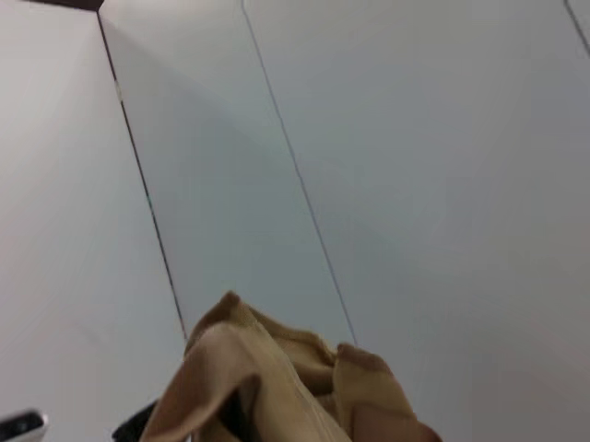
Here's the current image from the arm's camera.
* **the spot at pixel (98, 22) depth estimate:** 1077 mm
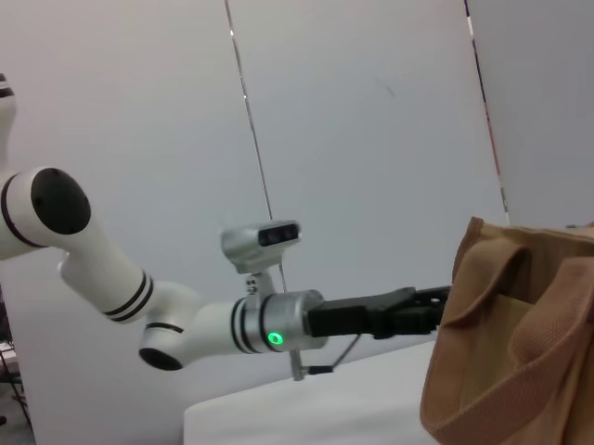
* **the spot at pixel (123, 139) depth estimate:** 873 mm
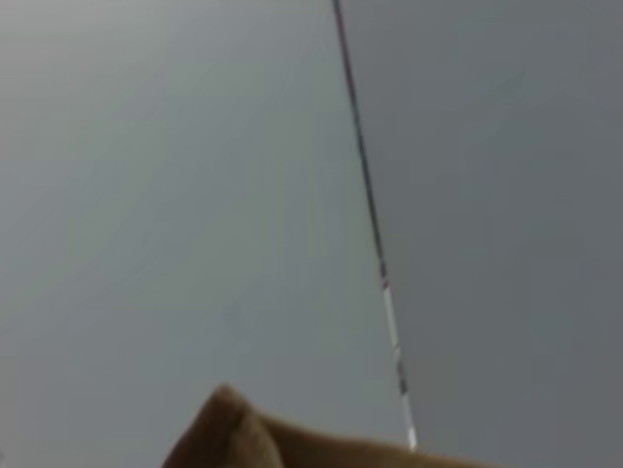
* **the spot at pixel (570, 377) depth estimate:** 760 mm
